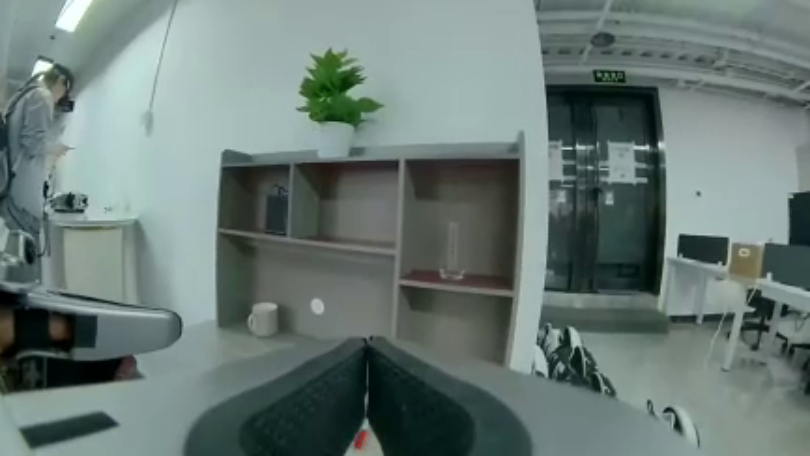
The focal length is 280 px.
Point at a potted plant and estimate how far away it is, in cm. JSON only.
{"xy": [335, 73], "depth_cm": 65.4}
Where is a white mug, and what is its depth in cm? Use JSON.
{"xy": [260, 322], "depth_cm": 80.9}
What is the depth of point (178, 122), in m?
1.238
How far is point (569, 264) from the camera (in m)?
2.818
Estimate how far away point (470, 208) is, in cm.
68.3
